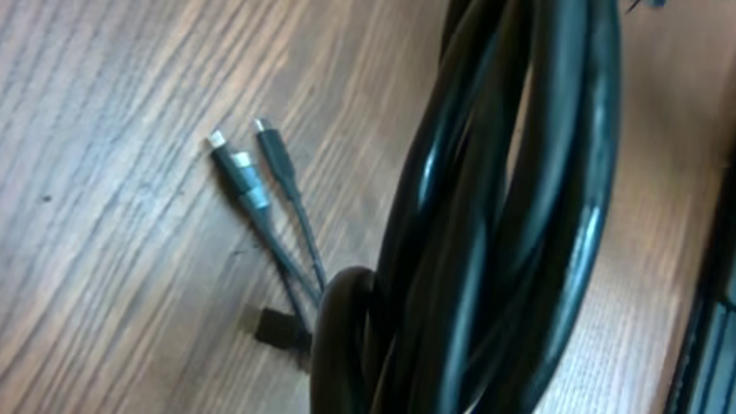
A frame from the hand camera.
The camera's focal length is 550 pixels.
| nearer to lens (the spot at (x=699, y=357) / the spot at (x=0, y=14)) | the spot at (x=0, y=14) |
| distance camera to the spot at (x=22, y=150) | 25 cm |
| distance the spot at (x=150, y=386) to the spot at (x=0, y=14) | 18 cm |
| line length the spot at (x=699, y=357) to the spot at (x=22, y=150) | 40 cm |
